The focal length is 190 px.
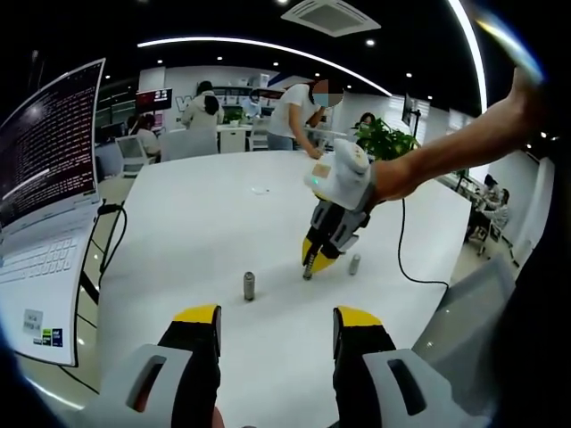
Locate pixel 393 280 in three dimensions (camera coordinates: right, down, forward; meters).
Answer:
(0.231, 0.119, 0.325)

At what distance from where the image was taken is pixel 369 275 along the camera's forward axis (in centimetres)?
33.8

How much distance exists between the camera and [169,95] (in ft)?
7.279

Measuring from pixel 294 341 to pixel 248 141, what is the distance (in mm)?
3147

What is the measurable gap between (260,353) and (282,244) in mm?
235

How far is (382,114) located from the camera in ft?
15.928

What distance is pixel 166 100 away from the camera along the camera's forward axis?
2.225 metres

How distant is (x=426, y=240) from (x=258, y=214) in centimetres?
52.6

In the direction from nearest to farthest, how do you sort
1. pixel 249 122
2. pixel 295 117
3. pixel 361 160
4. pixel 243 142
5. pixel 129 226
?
pixel 361 160
pixel 129 226
pixel 295 117
pixel 243 142
pixel 249 122

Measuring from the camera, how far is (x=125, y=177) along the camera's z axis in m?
1.841

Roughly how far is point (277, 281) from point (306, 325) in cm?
9.6

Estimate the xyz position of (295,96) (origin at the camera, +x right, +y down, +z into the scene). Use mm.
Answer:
(111, -975, 1227)

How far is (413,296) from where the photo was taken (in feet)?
0.943

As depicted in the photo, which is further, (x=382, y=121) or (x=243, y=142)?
(x=243, y=142)

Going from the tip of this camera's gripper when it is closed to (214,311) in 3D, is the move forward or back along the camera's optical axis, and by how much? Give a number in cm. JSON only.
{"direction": "back", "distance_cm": 2.7}

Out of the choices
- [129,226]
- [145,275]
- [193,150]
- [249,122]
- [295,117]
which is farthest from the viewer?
[249,122]

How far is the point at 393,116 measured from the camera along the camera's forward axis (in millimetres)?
4552

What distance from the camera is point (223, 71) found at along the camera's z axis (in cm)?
421.3

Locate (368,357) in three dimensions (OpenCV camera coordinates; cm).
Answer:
(3.4, 5.3, 5.4)

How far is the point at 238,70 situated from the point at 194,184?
593.9 centimetres

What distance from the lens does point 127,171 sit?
178.6 cm

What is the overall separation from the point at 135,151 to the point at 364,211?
2.442 m

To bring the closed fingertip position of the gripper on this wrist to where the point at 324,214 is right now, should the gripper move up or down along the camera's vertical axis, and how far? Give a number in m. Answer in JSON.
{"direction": "up", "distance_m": 0.071}

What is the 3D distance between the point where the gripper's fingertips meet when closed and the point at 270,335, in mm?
149

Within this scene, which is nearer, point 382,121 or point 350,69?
point 382,121

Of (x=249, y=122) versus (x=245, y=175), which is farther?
(x=249, y=122)

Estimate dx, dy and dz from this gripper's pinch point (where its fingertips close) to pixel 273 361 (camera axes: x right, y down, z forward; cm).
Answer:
(-1.4, 11.9, 7.8)
